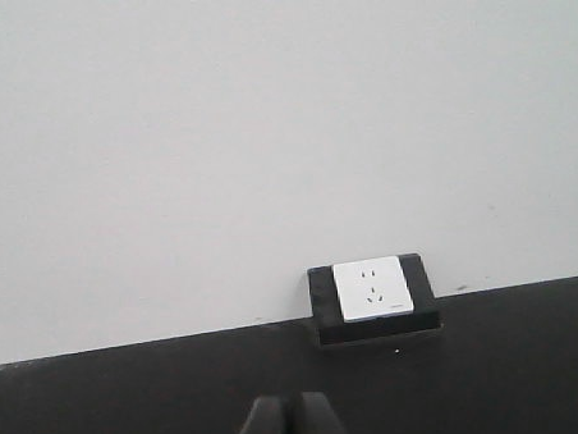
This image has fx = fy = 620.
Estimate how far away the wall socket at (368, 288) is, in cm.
76.6
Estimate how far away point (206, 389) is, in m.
0.679
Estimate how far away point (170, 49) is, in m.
0.693
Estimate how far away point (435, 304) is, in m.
0.752
